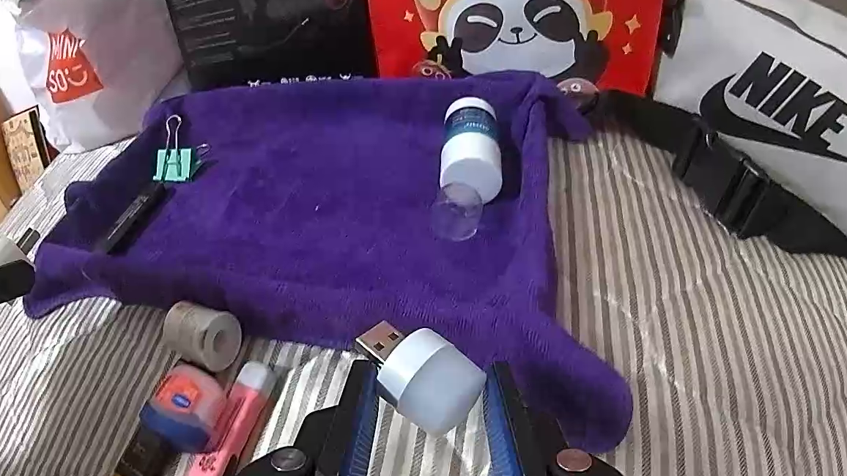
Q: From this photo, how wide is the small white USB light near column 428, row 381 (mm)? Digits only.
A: 22
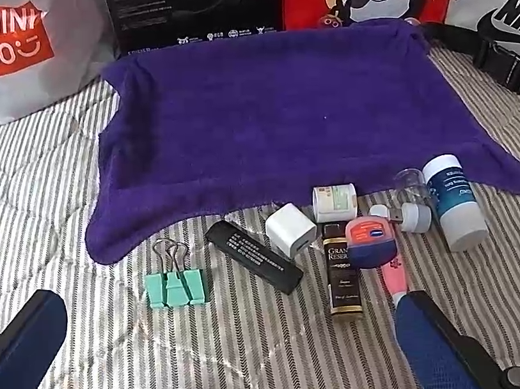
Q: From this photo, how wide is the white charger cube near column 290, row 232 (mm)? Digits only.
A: 33
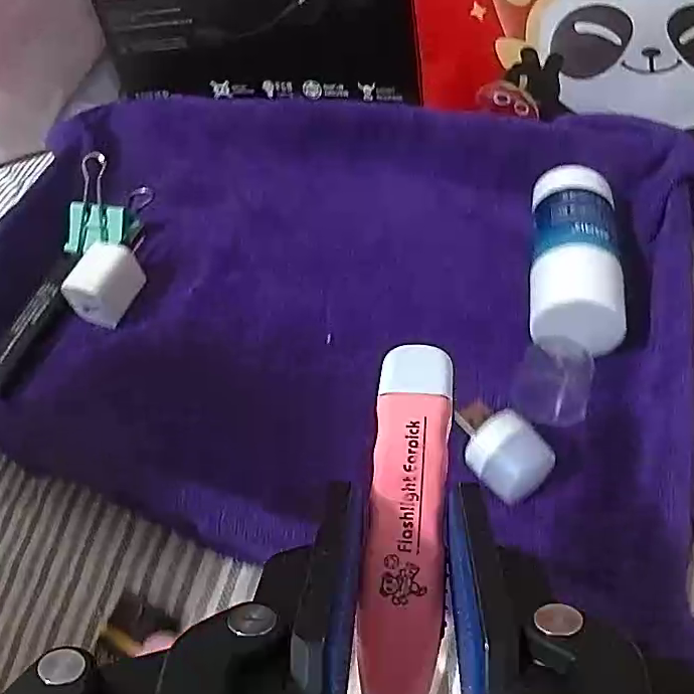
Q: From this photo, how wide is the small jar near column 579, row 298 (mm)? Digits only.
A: 32
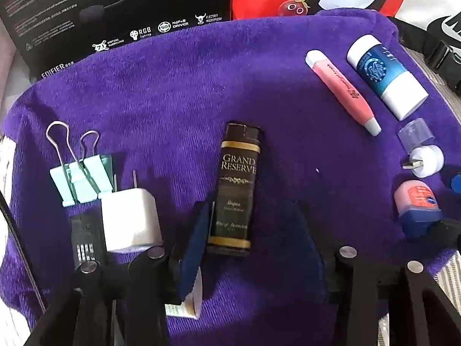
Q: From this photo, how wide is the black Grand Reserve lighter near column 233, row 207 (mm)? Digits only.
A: 20
